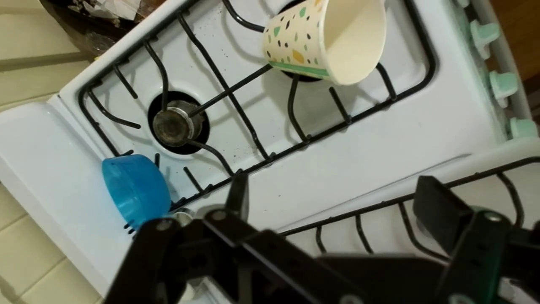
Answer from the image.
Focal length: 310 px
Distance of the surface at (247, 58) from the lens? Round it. Maybe 42 centimetres.
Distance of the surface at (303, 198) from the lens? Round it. Maybe 46 centimetres.
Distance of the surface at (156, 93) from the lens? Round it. Maybe 46 centimetres.
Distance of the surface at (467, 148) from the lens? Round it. Maybe 38 centimetres.
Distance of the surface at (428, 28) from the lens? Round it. Maybe 34 centimetres.
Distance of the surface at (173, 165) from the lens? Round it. Maybe 51 centimetres.
